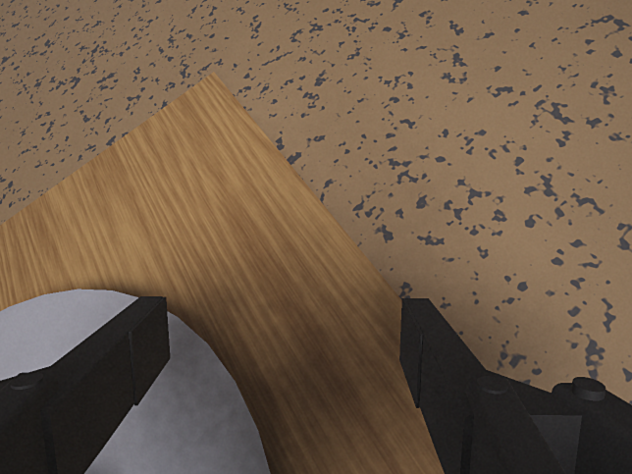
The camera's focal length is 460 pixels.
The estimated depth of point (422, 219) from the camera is 175 mm.
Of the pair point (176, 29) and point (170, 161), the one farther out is point (176, 29).
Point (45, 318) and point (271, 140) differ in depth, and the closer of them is point (45, 318).
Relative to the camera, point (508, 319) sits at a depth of 150 mm.
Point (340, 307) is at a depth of 167 mm.
